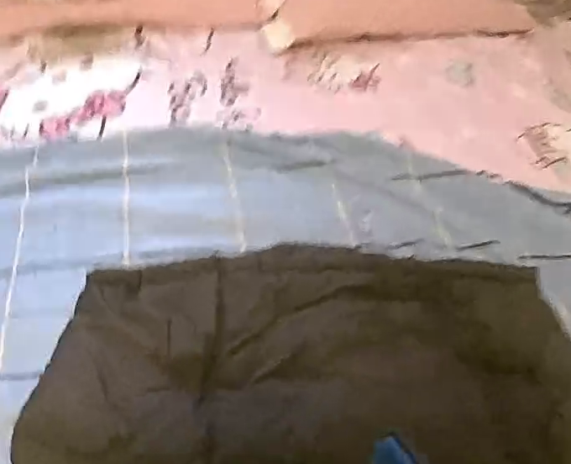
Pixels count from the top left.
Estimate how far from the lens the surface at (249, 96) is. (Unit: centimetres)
92.1

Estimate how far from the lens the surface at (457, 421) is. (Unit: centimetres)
45.4

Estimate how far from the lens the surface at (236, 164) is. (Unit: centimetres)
78.8

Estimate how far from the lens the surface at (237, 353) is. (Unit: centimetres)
46.7

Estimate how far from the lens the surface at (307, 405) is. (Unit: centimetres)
43.5

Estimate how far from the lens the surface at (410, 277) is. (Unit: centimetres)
55.1

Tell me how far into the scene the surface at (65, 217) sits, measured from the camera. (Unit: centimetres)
69.6

